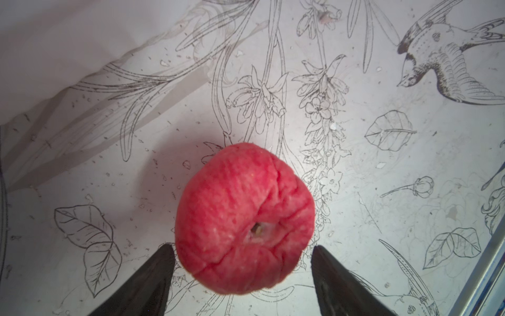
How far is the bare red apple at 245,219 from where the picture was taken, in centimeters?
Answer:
7.5
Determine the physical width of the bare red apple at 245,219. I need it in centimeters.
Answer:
6.3
